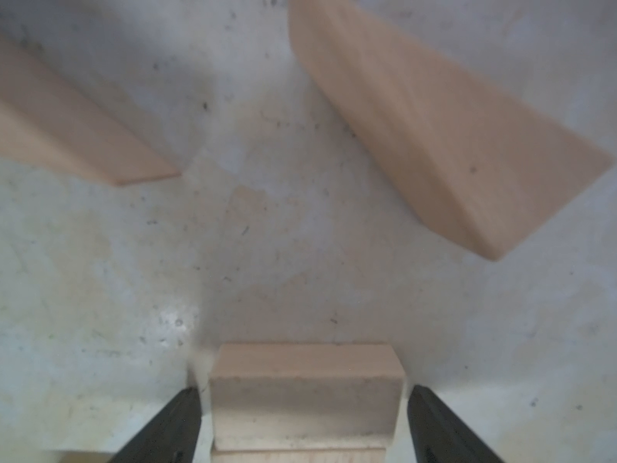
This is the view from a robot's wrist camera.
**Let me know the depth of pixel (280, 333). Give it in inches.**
Around 3.5 in.

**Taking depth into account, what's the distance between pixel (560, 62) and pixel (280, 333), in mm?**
Around 107 mm.

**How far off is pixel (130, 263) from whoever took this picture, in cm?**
Around 7.8 cm.

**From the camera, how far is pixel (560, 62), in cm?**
Around 7.0 cm.

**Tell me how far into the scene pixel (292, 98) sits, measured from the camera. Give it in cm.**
Around 6.8 cm.

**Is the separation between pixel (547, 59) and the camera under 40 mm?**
No.

